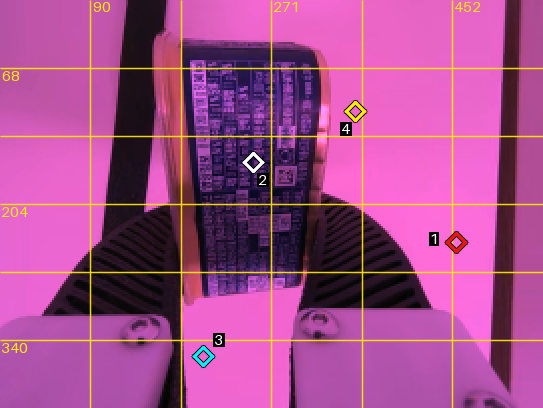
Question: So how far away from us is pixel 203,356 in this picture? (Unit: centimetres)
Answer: approx. 23.1 centimeters

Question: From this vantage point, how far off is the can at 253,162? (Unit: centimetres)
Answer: approx. 9.0 centimeters

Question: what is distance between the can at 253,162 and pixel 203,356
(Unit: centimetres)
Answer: approx. 18.9 centimeters

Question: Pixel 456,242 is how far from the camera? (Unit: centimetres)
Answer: approx. 28.8 centimeters

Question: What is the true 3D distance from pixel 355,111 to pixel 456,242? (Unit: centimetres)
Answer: approx. 14.4 centimeters

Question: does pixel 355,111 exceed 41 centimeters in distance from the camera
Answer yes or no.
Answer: no

